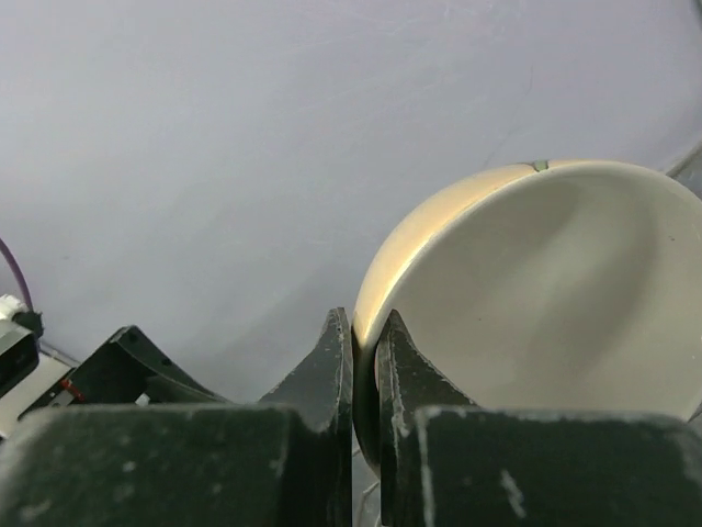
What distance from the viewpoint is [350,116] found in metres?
0.609

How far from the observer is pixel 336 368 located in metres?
0.095

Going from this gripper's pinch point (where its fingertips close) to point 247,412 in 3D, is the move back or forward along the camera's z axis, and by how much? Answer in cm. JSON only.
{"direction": "back", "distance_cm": 11.5}

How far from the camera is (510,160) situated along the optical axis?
2.145ft

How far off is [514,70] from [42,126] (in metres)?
0.588

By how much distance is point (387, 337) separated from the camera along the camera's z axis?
11.4 cm

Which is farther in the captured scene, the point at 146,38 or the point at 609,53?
the point at 609,53

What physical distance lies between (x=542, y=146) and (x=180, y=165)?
48.9 centimetres

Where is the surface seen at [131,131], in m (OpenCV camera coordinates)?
(-0.272, -0.164, 0.599)

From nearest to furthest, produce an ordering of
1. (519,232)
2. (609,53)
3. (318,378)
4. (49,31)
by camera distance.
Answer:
(318,378) → (519,232) → (49,31) → (609,53)

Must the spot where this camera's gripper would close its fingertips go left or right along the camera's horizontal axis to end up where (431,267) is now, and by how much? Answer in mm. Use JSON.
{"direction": "right", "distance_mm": 19}

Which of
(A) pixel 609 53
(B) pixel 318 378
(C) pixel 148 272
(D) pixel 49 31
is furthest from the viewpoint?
(C) pixel 148 272

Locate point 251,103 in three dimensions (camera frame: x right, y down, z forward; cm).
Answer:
(-12.2, -19.7, 59.2)

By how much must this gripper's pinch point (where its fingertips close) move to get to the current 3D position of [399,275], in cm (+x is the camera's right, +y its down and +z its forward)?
(0.6, -1.5, -4.0)

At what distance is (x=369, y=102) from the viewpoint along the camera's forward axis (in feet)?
1.975

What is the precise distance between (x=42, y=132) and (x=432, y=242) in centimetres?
64.4

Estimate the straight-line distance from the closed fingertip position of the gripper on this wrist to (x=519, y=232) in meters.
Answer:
0.056

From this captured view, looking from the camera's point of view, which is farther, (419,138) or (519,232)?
(419,138)

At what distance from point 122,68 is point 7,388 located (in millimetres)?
392

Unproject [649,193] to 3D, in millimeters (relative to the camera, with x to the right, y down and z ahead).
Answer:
(84, -19, 128)

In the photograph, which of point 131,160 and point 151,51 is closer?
point 151,51

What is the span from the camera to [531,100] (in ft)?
2.013

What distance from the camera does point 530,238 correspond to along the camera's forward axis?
152 millimetres

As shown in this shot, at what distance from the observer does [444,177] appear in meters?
0.659

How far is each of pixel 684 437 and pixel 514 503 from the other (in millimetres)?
14

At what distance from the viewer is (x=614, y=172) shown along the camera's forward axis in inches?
4.74

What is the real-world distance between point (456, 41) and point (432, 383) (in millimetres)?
578
